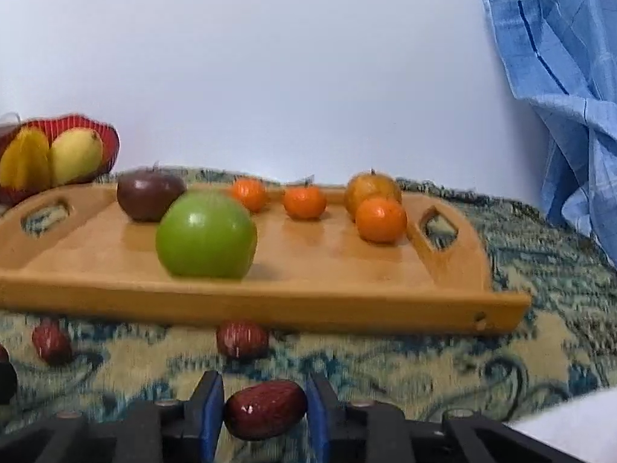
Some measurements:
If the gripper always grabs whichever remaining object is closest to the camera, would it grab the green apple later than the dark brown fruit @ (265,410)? Yes
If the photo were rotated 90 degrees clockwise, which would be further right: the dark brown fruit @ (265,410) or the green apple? The green apple
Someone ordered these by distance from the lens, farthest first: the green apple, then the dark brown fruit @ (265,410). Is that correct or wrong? Correct
